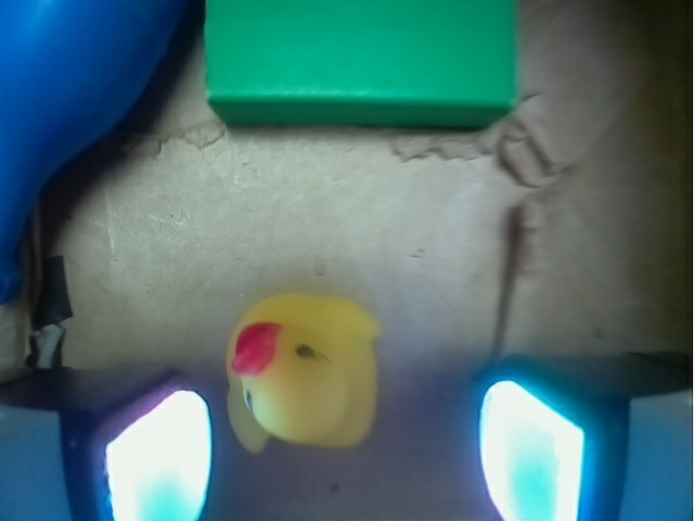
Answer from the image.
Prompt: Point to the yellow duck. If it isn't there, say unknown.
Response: <304, 372>

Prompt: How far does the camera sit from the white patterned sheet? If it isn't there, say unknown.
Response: unknown

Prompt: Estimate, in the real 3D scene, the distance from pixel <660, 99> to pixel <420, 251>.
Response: 8.3 centimeters.

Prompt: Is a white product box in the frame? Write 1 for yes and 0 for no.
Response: 0

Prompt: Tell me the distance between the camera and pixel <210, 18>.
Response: 7.1 centimeters.

